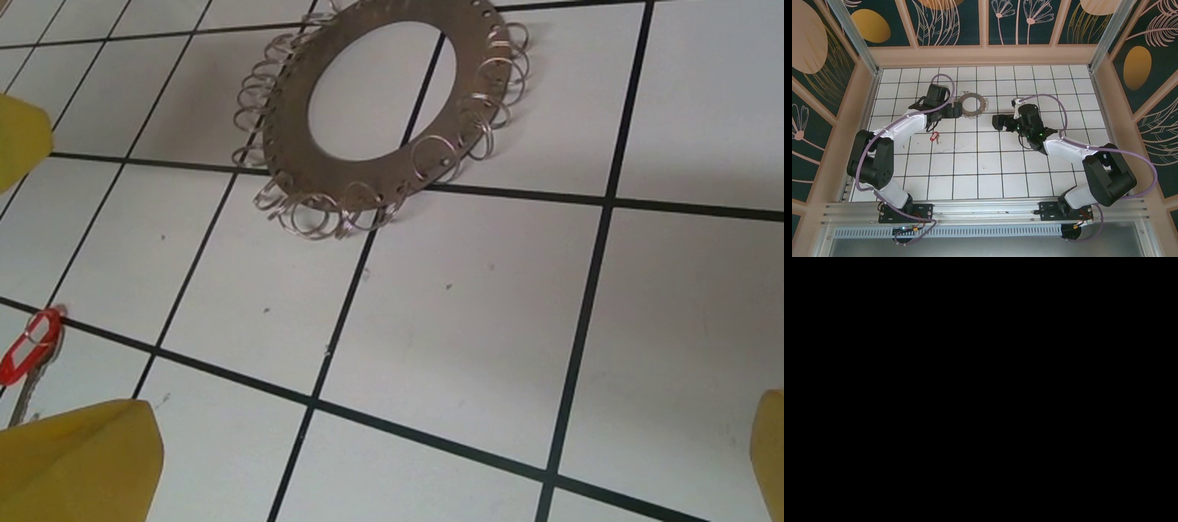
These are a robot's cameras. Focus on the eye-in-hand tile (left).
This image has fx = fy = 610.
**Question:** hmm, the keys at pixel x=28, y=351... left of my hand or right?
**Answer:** left

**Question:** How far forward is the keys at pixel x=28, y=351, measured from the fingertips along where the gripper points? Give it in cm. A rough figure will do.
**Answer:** 19

